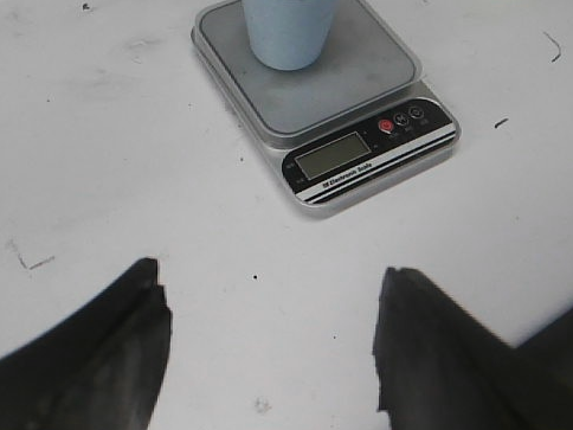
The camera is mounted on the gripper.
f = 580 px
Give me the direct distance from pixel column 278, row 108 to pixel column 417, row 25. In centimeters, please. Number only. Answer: 18.7
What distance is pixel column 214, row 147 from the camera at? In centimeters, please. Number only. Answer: 44.8
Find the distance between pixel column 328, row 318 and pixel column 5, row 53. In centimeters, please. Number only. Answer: 34.6
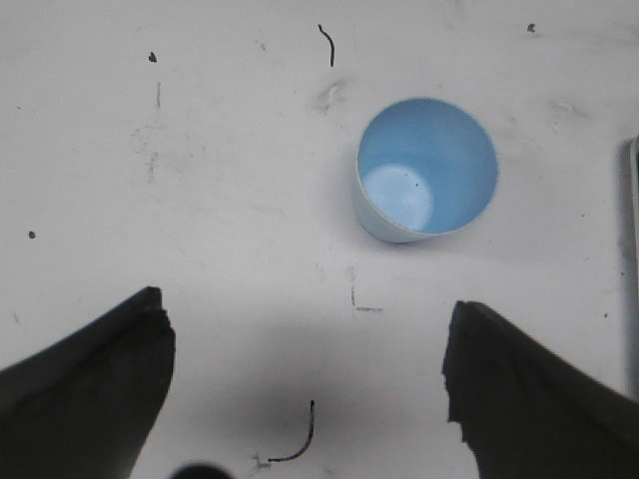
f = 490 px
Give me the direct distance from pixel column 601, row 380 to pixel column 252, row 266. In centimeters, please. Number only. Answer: 23.6
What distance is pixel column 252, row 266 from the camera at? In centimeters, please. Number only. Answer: 31.8
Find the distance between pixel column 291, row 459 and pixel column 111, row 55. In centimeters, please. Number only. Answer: 29.3
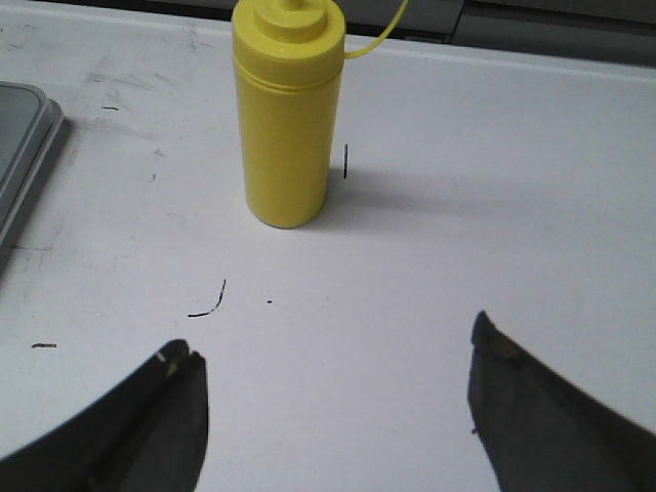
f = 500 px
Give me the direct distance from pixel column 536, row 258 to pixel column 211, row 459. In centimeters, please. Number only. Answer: 27.8
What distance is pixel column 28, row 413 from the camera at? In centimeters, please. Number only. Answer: 31.0
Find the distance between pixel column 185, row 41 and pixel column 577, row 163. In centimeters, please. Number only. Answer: 38.5
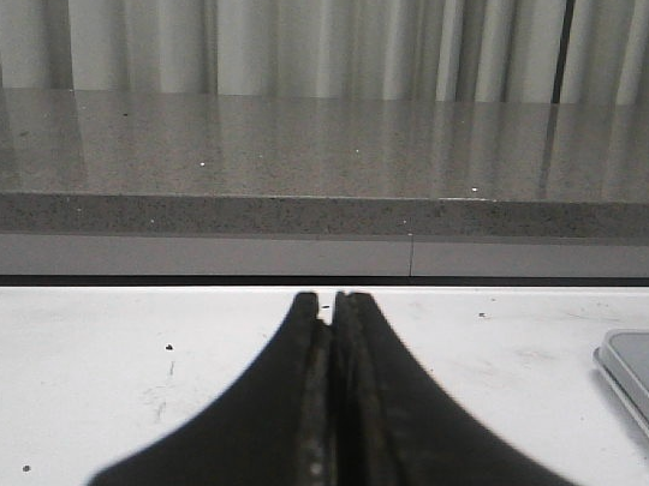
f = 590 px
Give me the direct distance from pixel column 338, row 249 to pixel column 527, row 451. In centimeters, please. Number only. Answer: 27.3
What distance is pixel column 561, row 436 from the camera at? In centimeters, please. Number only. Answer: 40.9
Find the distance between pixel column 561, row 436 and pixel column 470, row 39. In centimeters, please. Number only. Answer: 93.7
